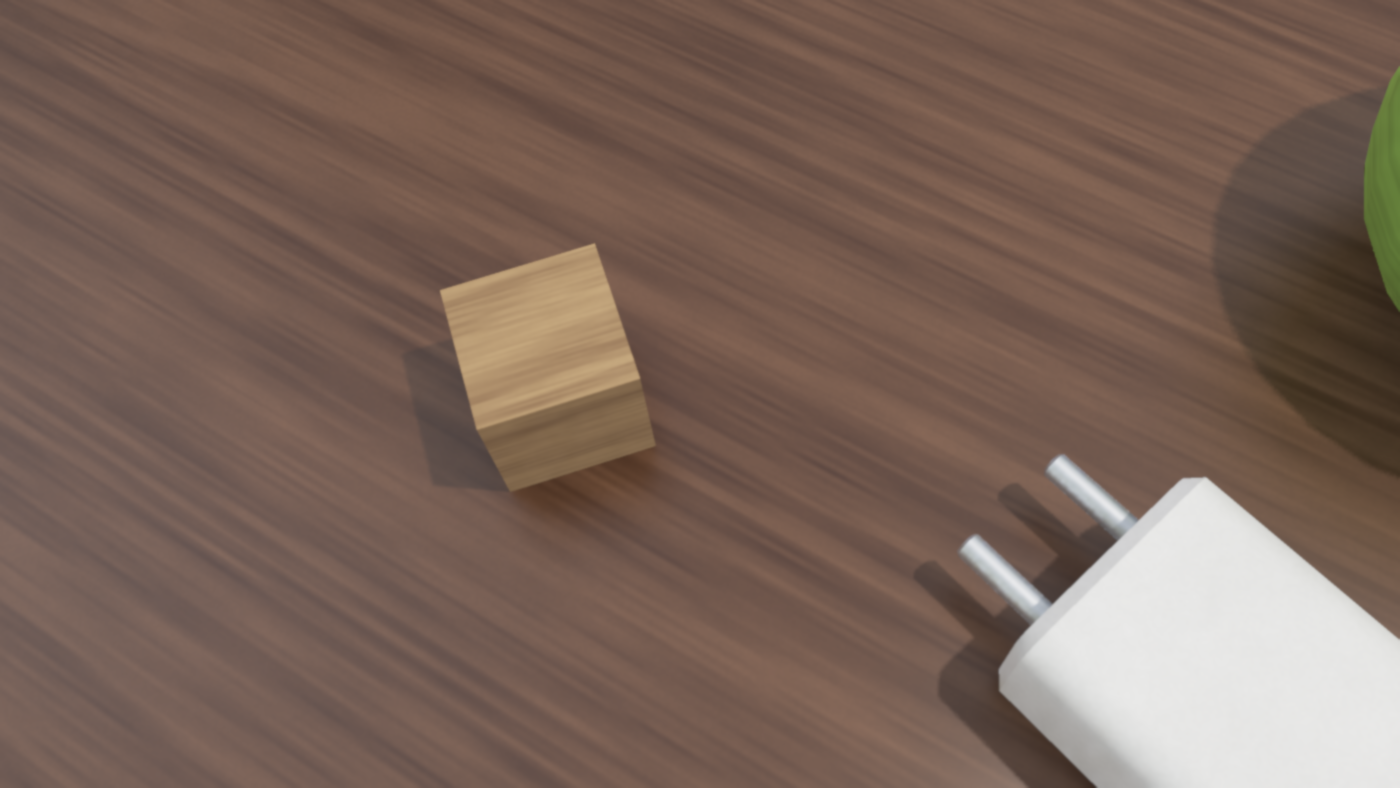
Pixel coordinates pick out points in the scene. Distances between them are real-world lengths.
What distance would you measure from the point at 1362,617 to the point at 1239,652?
0.058 ft

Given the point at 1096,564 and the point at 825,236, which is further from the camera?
the point at 825,236

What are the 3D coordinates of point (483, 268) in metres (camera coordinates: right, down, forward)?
(-0.040, -0.023, 0.230)

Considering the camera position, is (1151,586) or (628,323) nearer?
(1151,586)

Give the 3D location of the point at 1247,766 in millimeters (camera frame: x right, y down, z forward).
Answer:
(70, 47, 160)

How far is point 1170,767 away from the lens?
16.2 centimetres

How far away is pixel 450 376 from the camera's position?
0.221 m

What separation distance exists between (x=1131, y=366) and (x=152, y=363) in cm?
17.1

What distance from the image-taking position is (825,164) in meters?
0.236

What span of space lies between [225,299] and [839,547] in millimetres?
120

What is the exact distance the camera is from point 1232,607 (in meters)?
0.169

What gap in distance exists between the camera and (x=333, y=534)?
210 millimetres

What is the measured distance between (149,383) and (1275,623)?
0.610 feet

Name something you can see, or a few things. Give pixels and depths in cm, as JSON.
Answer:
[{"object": "cube", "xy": [548, 368], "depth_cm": 19.2}]

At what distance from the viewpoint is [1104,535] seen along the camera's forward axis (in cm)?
20.1

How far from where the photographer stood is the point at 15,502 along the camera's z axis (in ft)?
0.707

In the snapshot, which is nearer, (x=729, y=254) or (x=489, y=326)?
(x=489, y=326)

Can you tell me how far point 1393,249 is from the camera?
186mm
